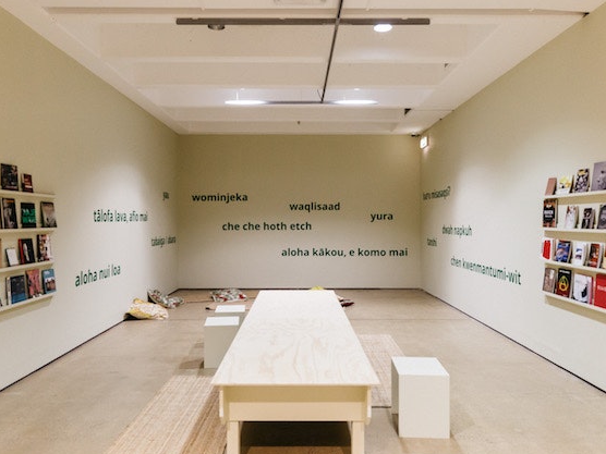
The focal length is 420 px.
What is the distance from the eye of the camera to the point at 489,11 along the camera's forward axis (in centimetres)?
362

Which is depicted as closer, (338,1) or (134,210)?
(338,1)

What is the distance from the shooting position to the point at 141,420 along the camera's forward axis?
293cm

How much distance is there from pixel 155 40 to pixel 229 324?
302 centimetres

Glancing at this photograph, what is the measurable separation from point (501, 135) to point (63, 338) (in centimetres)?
538

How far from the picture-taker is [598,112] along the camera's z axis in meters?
3.51

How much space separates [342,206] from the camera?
8.67 meters

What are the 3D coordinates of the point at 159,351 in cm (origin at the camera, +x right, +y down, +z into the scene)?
(-154, 134, 453)

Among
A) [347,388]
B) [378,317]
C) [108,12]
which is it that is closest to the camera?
[347,388]

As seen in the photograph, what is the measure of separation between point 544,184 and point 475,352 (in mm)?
1852

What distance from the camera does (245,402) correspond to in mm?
2295

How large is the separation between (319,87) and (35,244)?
12.0ft

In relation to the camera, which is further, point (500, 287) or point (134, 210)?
point (134, 210)

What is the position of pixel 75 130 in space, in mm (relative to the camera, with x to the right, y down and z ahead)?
(-2459, -1047, 4582)

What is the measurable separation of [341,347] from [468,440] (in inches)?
38.8

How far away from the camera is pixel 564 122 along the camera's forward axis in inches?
156

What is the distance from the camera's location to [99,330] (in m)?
5.10

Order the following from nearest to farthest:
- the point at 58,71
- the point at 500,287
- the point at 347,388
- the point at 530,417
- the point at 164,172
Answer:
1. the point at 347,388
2. the point at 530,417
3. the point at 58,71
4. the point at 500,287
5. the point at 164,172

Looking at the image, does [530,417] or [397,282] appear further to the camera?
[397,282]

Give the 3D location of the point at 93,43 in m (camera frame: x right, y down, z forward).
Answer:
(-2.12, -1.86, 4.30)

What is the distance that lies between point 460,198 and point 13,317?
5782 mm

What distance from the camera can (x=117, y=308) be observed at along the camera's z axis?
5602mm

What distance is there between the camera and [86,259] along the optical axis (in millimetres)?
4803
